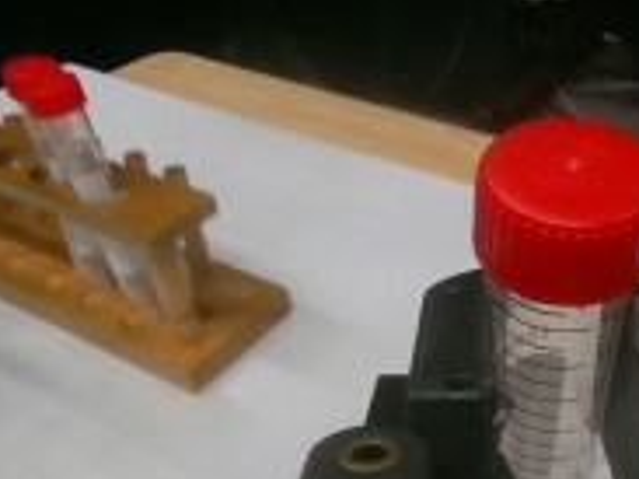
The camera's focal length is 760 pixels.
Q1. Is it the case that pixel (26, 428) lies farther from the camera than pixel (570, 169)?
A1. yes

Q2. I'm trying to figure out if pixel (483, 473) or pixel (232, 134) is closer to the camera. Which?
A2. Pixel (483, 473) is nearer the lens.

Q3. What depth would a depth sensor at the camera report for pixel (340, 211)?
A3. It's 18.2 inches away.

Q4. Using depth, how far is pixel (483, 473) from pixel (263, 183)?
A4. ~17.2 inches

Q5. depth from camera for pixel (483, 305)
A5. It's about 3.3 inches away.

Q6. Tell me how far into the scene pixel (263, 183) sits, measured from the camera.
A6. It's about 19.8 inches away.

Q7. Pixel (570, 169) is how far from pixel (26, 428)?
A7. They're about 13.0 inches apart.

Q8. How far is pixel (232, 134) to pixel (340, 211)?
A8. I get 5.3 inches.

